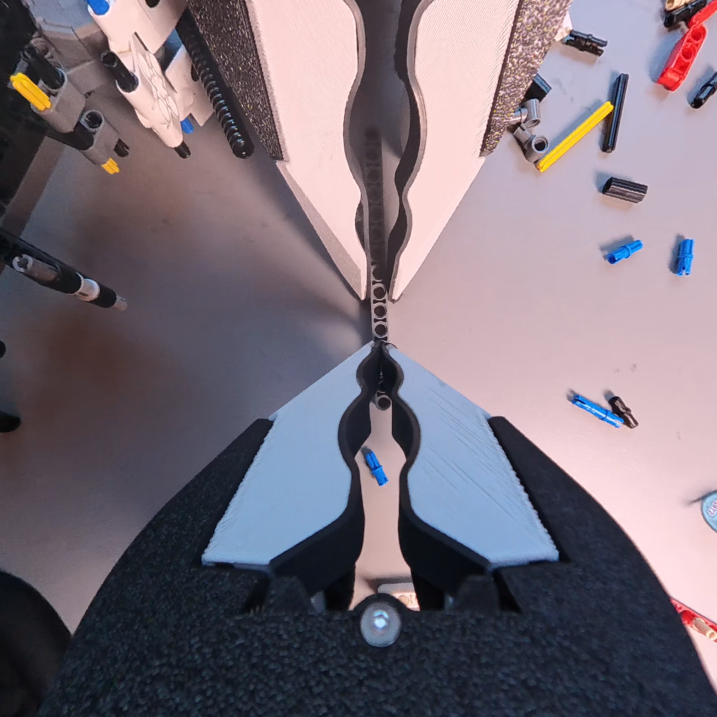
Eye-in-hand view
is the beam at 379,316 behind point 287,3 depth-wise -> yes
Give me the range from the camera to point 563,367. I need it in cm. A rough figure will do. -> 17 cm
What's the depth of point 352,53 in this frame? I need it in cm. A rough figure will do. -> 10 cm
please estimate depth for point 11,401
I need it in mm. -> 176 mm
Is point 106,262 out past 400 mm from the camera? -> no
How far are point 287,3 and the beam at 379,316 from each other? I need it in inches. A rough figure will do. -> 4 in
